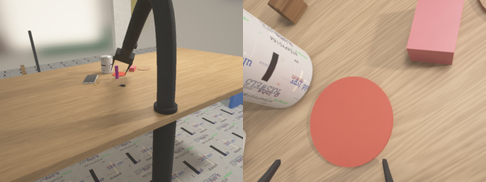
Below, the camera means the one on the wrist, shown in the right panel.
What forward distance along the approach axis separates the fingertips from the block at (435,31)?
15 mm
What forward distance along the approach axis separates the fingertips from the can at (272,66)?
21 mm
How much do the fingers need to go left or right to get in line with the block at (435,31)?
right by 84 mm
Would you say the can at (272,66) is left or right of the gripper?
left
